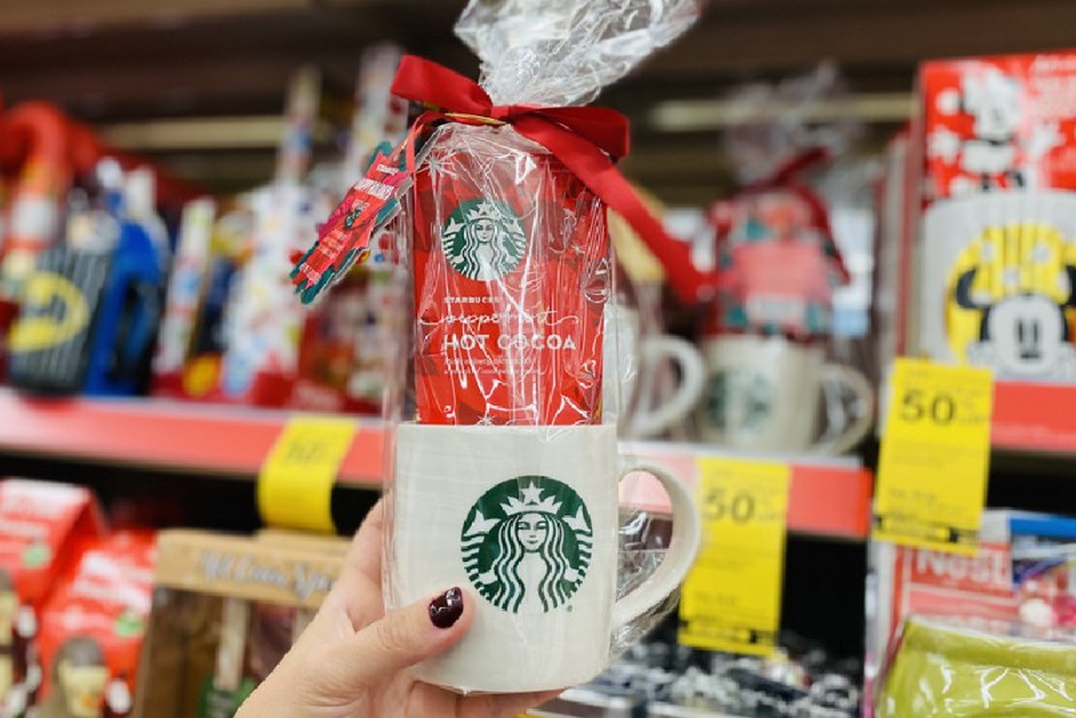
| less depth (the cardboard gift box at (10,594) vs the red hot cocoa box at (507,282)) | The red hot cocoa box. |
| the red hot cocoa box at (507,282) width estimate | 8.2 cm. |
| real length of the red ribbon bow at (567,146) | 16.2 cm. |
